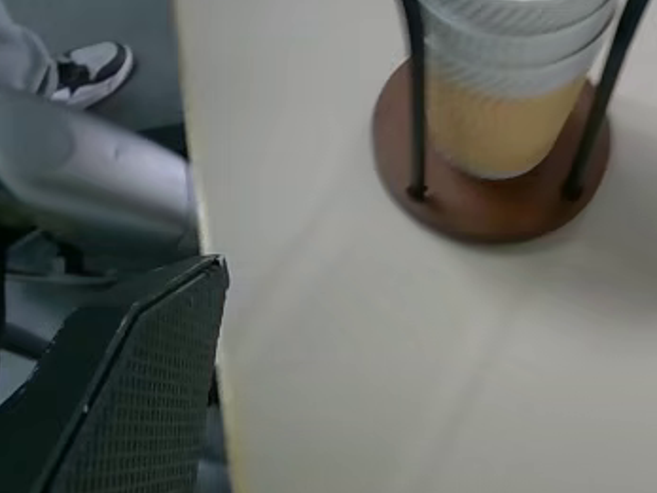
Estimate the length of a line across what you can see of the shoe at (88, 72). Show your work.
True span: about 9.5 cm
Edge pixels: (77, 49), (102, 99)
Span in pixels = sqrt((102 - 77)^2 + (99 - 49)^2) = 56 px
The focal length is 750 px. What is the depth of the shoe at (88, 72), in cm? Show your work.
Distance = focal length * true span / span in pixels = 750 * 9.5 / 56 = 127.2 cm
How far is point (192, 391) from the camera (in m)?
0.088
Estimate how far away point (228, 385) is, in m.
0.284
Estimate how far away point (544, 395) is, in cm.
28.1
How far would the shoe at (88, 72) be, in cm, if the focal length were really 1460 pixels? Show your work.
Distance = focal length * true span / span in pixels = 1460 * 9.5 / 56 = 247.7 cm
